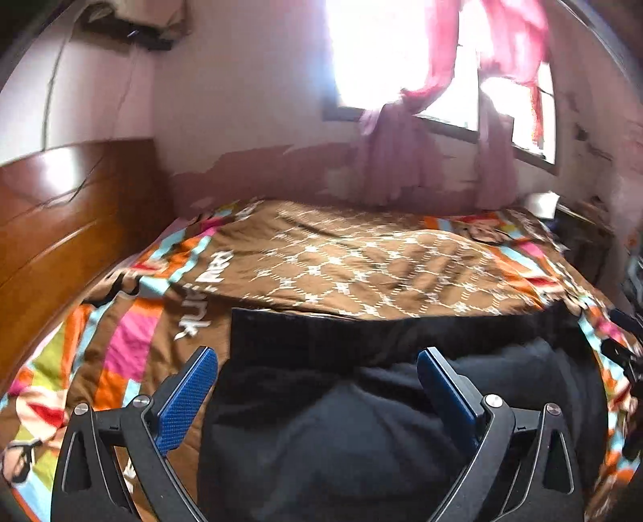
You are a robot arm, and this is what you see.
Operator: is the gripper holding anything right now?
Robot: No, the jaws look open with nothing gripped between them.
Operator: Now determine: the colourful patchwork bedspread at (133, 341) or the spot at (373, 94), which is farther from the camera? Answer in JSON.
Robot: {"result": "spot at (373, 94)"}
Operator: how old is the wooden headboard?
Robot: I can't tell the headboard's age from a photo.
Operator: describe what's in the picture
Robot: A wrist-camera view of a bed with a brown and multicoloured patterned cover and a black garment laid on it, with a wooden headboard on the left, a bright window with pink curtains behind, and dark gripper jaws with blue pads in the foreground.
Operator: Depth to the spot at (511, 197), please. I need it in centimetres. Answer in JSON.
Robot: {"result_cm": 109.9}
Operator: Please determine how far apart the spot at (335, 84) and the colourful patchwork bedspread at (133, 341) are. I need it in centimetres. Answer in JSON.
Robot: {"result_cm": 128.6}
